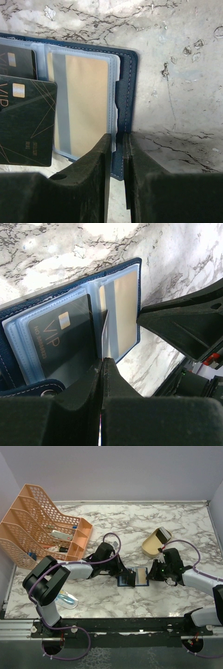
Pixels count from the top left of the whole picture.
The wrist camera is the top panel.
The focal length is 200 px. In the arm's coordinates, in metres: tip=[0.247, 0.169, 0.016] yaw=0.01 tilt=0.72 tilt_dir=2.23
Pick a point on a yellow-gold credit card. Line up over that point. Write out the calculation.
Yellow-gold credit card: pixel (82, 104)
Spot straight below the gripper: (122, 134)
Gap right in the picture ≈ -0.030 m
Gap up in the picture ≈ 0.021 m
Picture right, in the arm's axes = (cos(yaw), sin(yaw)) = (cos(0.01), sin(0.01)) = (1.000, 0.010)
Picture up, in the arm's axes = (-sin(yaw), cos(yaw)) = (-0.010, 1.000)
Move = gap right * picture right + gap up * picture up = -0.030 * (1.000, 0.010) + 0.021 * (-0.010, 1.000) = (-0.030, 0.021) m
Target = tip + move = (0.247, 0.169) + (-0.030, 0.021) = (0.217, 0.190) m
Distance to move = sqrt((-0.030)^2 + 0.021^2) = 0.037 m
Already lined up (within 0.02 m)? 0.037 >= 0.02, so no
